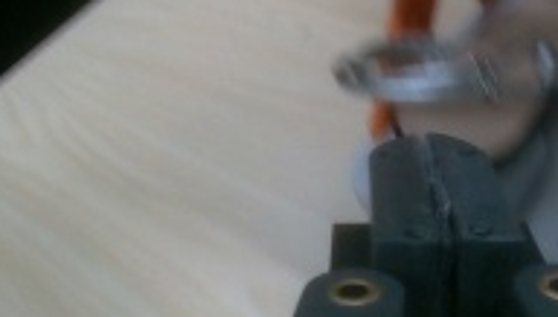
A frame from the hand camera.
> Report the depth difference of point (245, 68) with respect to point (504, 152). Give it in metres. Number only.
0.177
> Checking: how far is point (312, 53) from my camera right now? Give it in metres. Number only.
0.381
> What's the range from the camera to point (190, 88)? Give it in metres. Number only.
0.400
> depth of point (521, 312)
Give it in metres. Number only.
0.067
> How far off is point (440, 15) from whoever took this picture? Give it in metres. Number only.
0.362
